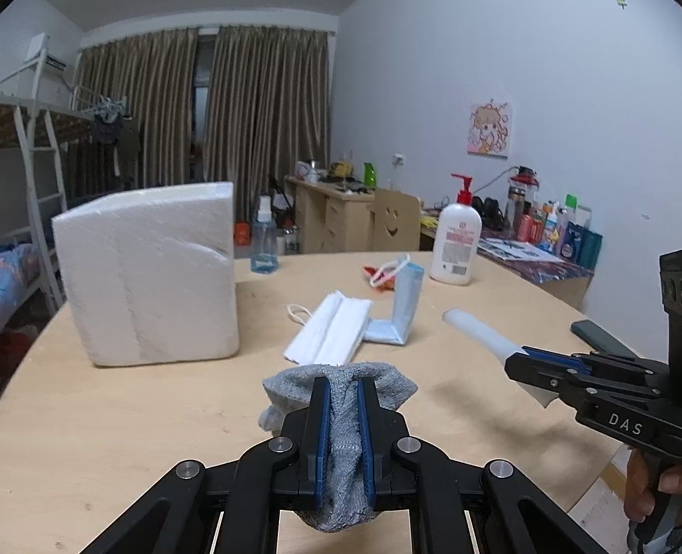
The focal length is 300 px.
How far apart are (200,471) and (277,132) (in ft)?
12.157

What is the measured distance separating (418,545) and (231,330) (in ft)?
0.849

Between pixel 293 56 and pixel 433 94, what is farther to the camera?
pixel 293 56

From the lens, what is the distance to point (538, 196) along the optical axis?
109.9 cm

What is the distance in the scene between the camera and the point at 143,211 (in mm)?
203

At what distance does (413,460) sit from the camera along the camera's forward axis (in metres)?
0.069

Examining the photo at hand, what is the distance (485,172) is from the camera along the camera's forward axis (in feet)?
4.545

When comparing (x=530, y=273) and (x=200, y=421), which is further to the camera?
(x=530, y=273)

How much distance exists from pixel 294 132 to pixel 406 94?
1754 mm

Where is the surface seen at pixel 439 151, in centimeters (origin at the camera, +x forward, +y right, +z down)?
(171.2, 60.6, -79.4)

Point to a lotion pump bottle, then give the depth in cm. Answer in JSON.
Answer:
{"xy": [455, 240], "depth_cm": 49.2}

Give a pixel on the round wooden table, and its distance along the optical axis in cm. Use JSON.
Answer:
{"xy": [143, 422], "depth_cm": 18.6}

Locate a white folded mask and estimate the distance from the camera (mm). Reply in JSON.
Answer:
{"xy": [331, 329], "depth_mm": 312}

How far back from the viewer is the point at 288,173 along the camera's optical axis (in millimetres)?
3464

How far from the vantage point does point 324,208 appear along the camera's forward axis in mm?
2514

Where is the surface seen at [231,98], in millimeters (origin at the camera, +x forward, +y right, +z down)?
(2866, -1226, -2067)

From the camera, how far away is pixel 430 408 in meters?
0.239

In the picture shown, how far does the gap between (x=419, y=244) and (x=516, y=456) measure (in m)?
0.958

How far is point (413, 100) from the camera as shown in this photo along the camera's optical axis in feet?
6.146

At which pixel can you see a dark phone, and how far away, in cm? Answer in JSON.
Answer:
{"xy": [600, 336], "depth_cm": 35.3}

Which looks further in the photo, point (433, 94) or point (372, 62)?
point (372, 62)

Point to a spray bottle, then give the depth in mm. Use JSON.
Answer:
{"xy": [264, 236], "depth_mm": 479}

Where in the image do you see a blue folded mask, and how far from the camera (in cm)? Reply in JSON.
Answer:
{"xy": [399, 314], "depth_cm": 32.4}
